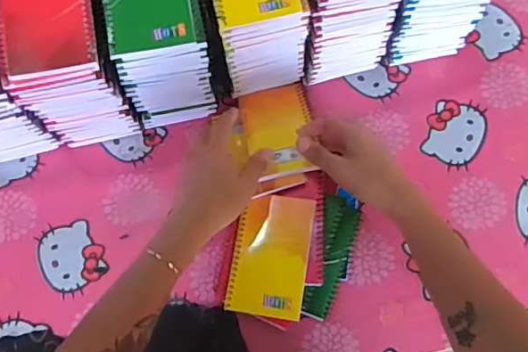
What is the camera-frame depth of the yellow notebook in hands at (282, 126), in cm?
61.2
